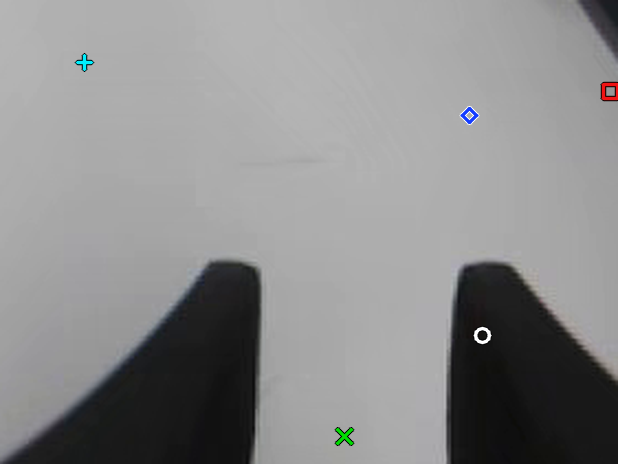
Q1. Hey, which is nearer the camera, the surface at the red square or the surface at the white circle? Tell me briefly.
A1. Looks like the surface at the white circle.

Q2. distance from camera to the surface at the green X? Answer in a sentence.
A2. It's about 0.338 m away.

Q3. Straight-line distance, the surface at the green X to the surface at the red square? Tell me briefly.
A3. ~0.164 m

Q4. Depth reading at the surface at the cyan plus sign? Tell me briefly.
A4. Looks like 0.421 m.

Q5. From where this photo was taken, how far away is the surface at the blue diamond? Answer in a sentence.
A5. It's 0.396 m away.

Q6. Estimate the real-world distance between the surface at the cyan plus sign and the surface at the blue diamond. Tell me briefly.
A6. Best guess: 0.151 m.

